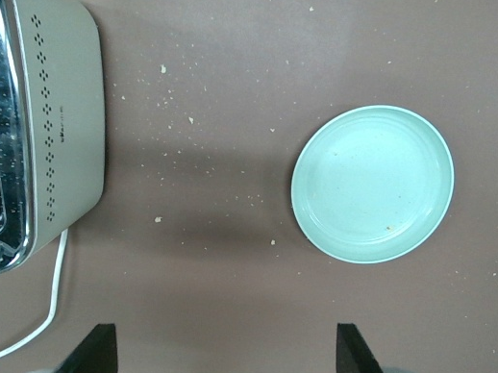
Am I to the right of the mint-green plate at pixel x=373, y=182, meaning I should slide left? (Y/N) N.
How far is the mint-green plate at pixel x=373, y=182 in front of your fingers, counting only the direction they point? Roughly is fine. 0.31 meters more.
tell me up or down in the wrist image to point at the mint-green plate at pixel x=373, y=182 Up in the wrist-cam view.
